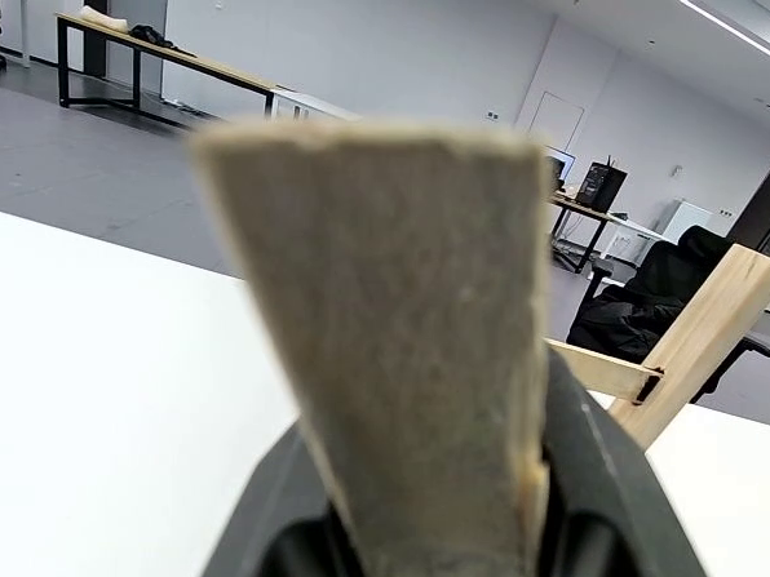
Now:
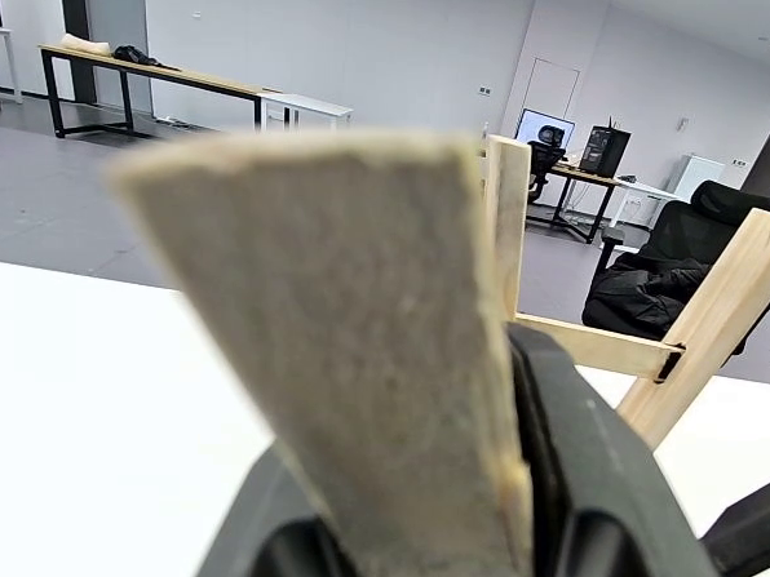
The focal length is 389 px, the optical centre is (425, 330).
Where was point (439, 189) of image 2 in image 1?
moved
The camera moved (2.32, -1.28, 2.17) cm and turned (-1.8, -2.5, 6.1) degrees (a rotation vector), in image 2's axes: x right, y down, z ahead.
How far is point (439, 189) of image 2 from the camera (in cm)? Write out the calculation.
In image 1: it moved, so can't triangulate
Estimated depth ≈ 4.0 cm
